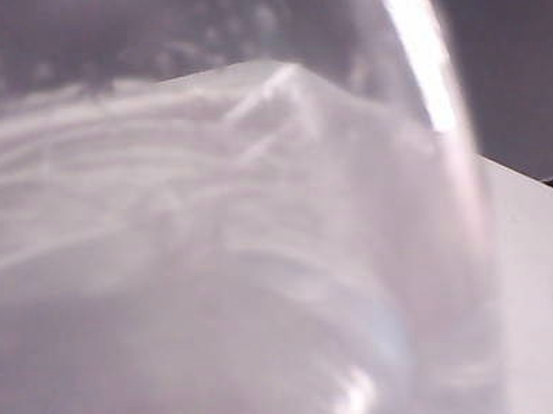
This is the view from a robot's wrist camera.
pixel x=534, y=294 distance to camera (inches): 11
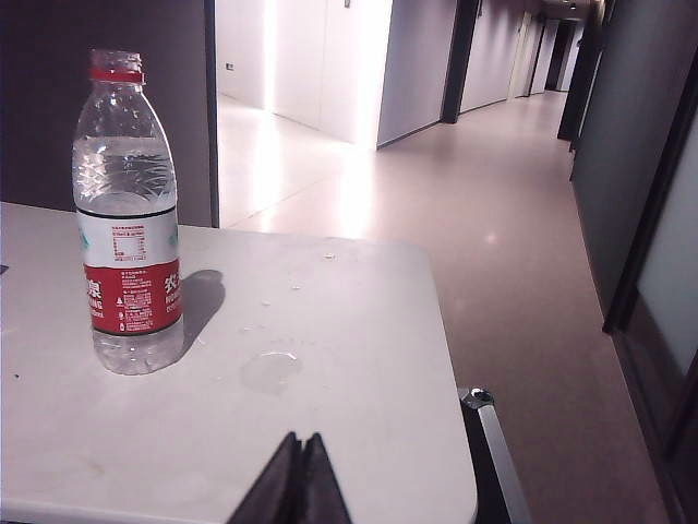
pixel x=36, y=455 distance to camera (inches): 12
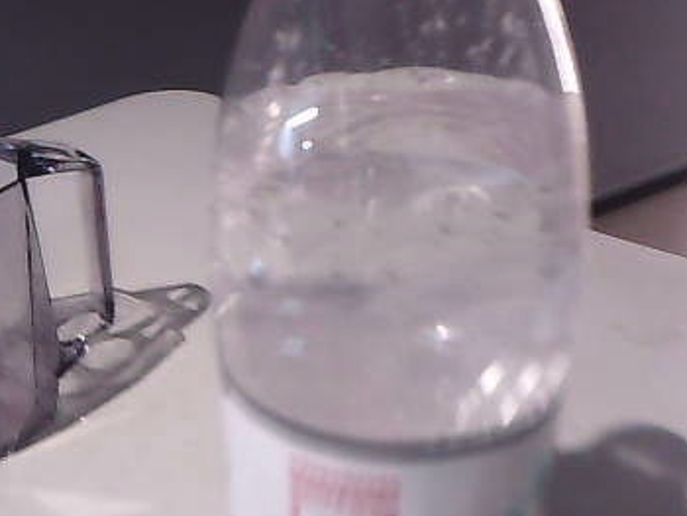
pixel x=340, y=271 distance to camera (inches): 5
